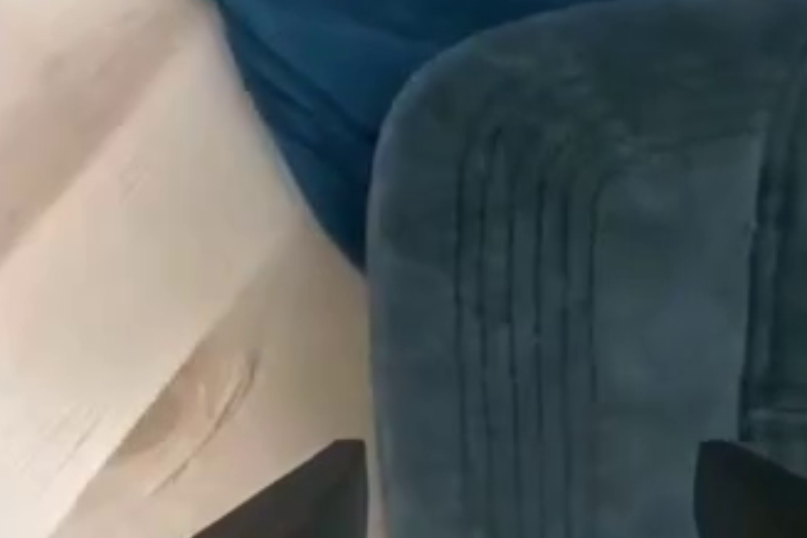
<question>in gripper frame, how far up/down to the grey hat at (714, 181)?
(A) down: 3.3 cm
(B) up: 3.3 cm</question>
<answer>(B)</answer>
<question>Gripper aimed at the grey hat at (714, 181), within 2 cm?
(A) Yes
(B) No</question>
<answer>(B)</answer>
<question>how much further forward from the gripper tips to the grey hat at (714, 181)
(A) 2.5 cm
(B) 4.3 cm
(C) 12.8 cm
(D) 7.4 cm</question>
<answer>(B)</answer>
